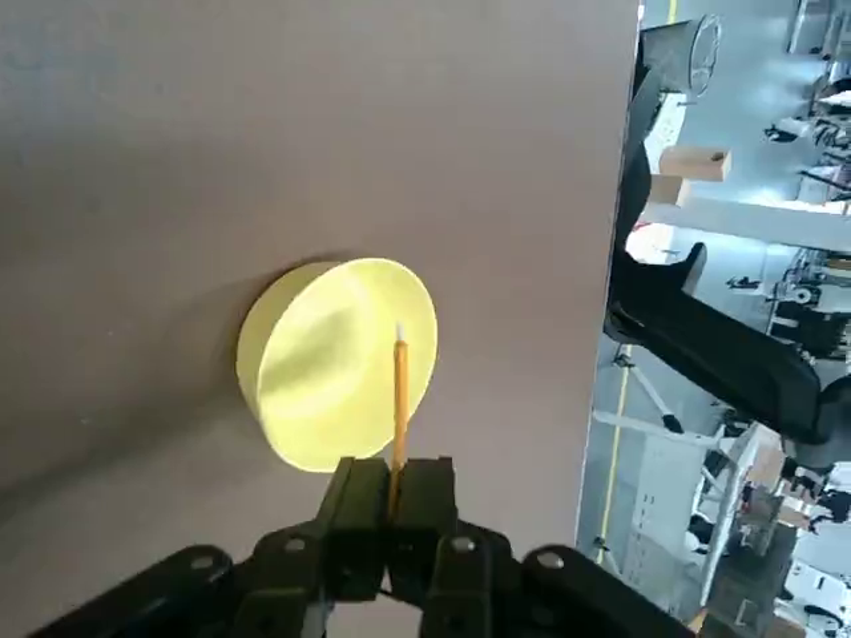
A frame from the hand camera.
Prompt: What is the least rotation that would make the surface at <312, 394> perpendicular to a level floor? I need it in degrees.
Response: 71

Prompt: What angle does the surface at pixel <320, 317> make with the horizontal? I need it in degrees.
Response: 2

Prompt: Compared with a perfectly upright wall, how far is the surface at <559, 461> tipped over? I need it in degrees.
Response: 90

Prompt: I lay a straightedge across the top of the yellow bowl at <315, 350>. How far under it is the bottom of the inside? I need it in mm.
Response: 44

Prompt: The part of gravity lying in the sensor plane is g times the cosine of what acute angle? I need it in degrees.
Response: 41

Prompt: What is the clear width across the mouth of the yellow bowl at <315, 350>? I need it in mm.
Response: 112

